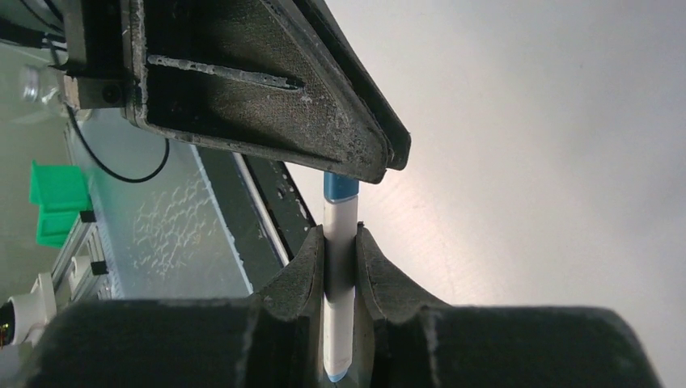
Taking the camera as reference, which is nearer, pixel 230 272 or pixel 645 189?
pixel 645 189

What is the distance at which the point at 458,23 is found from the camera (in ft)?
0.886

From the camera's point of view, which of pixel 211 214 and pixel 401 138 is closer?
pixel 401 138

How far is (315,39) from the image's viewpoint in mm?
96

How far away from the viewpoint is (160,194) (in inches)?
21.62

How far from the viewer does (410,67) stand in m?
0.293

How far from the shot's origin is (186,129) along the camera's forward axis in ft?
0.361

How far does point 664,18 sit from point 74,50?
0.937 feet

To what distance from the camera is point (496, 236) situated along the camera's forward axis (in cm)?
24.9

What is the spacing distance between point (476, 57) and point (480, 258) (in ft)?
0.491

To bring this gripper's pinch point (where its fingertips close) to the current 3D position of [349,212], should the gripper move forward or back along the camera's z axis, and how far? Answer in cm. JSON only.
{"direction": "back", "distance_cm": 3.1}

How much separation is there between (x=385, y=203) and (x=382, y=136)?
210 millimetres

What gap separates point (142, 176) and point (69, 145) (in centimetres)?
43.4

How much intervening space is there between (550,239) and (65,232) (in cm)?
92.0

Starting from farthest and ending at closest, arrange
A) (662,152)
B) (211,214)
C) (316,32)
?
(211,214), (662,152), (316,32)

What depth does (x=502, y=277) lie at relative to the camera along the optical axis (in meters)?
0.245

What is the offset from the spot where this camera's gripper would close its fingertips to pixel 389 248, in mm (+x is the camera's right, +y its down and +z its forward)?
(39, 30, 152)

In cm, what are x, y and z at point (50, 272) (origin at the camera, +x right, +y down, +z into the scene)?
(-72.2, 19.3, 84.3)

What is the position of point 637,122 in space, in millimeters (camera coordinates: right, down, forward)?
(172, -42, 203)

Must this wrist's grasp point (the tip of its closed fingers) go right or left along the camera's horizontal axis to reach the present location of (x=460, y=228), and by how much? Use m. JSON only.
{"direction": "right", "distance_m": 0.089}

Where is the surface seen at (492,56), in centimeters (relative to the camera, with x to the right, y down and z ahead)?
(10.7, -10.0, 25.4)

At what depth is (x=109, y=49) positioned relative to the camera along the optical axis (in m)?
0.108

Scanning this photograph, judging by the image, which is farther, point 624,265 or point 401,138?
point 624,265

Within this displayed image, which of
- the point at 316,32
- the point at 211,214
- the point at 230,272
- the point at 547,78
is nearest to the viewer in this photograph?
the point at 316,32

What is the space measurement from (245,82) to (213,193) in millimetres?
383

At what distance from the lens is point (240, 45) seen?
104mm

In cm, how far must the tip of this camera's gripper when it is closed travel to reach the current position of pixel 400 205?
15.4
